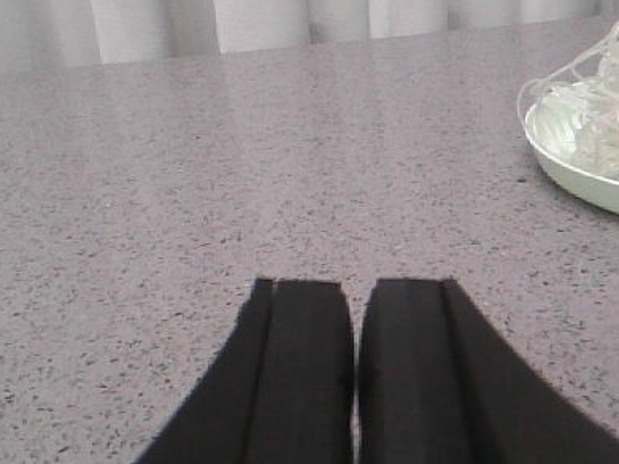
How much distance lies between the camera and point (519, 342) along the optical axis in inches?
10.42

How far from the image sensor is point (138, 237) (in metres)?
0.375

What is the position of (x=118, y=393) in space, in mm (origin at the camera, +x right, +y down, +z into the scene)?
(-63, 53, 271)

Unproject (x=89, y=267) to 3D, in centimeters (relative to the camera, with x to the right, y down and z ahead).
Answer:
(-9.6, 1.5, 35.5)

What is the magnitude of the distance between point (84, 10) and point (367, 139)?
0.387 meters

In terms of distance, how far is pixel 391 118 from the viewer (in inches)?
19.02

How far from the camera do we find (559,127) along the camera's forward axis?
1.356 feet

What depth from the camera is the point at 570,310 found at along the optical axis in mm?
277

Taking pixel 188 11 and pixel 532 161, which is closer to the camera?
pixel 532 161

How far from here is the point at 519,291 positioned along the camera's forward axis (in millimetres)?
292

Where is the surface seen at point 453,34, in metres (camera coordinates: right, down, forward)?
(0.126, -0.173, 0.663)

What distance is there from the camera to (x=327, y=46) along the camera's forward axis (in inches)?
26.50

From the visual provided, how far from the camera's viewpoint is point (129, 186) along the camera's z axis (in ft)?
1.422

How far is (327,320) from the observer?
104mm

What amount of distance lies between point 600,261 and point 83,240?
0.770 feet

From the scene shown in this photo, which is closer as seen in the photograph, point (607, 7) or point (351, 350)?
point (351, 350)

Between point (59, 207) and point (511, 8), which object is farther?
point (511, 8)

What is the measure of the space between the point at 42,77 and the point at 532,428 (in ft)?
2.230

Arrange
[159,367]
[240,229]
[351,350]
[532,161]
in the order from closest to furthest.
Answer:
1. [351,350]
2. [159,367]
3. [240,229]
4. [532,161]

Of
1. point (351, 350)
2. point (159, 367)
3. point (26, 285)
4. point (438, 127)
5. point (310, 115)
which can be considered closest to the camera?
point (351, 350)

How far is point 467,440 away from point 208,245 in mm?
282
